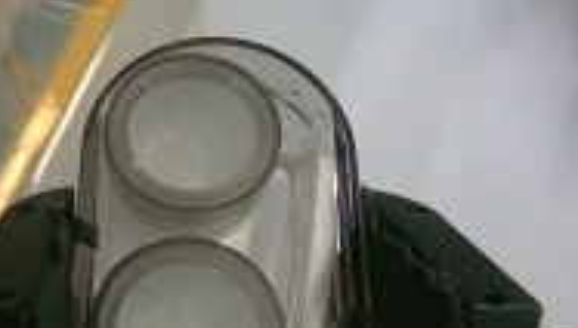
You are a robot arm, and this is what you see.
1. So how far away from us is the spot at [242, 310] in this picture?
approximately 82 mm
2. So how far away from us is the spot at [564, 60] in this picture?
approximately 401 mm
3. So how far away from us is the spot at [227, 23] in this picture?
approximately 388 mm
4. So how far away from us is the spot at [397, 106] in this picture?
approximately 373 mm
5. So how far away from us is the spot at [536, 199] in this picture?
approximately 355 mm
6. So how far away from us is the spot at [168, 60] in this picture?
approximately 92 mm
